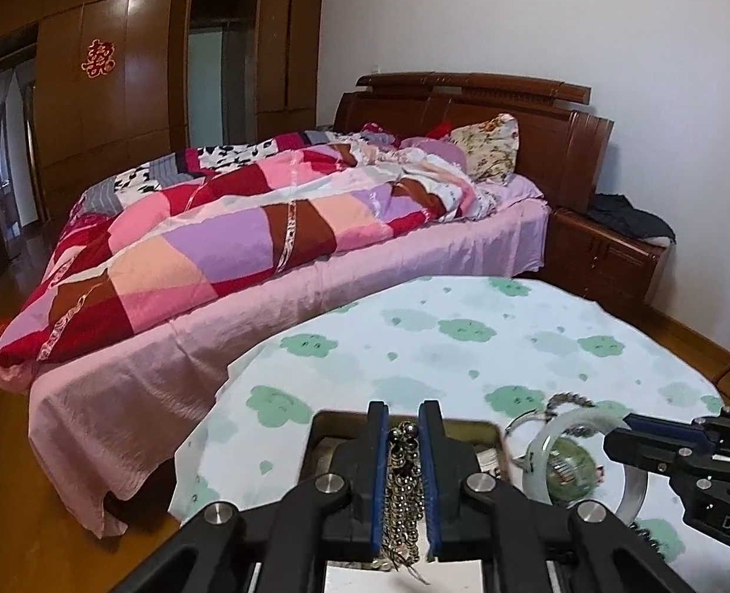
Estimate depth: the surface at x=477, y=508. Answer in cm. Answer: 6.8 centimetres
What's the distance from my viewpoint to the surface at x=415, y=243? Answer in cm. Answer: 108.2 centimetres
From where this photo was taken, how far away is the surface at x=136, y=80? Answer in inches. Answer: 82.6 inches
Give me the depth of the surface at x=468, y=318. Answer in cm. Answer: 45.1 centimetres
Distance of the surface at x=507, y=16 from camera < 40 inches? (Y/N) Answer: N
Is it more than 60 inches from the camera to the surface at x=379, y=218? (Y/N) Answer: N
